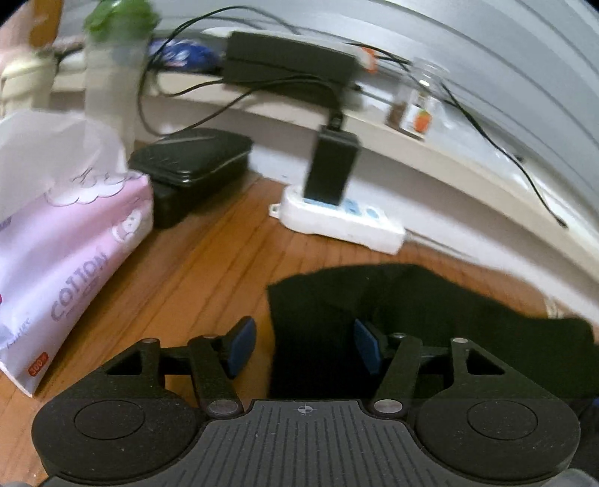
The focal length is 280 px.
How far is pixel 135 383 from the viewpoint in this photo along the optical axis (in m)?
0.06

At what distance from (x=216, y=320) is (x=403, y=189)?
26.2cm

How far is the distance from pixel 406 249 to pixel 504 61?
317mm

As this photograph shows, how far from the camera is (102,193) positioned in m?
0.14

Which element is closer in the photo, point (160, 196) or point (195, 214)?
point (160, 196)

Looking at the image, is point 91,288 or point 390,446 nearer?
point 390,446

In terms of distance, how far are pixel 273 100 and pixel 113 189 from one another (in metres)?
0.18

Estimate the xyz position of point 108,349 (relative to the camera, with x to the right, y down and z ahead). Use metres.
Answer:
(-0.112, 0.053, 0.124)

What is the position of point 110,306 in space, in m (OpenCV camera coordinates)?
(-0.123, 0.032, 0.144)

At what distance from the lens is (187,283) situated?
18.2 centimetres

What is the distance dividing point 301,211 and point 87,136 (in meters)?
0.19

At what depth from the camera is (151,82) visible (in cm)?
25.0

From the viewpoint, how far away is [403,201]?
329 mm

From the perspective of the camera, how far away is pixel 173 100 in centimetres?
26.6

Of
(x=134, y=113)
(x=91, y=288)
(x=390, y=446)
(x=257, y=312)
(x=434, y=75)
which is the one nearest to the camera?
(x=390, y=446)

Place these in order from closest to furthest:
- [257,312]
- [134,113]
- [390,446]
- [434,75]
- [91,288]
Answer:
[390,446] < [91,288] < [257,312] < [434,75] < [134,113]

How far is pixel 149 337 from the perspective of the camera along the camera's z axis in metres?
0.14

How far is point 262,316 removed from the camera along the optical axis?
181 millimetres

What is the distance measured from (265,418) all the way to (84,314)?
0.15 metres

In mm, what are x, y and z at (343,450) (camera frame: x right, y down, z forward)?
(7, 37, 44)

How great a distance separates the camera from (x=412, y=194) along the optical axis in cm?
32.2

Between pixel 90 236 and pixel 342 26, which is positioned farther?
pixel 342 26
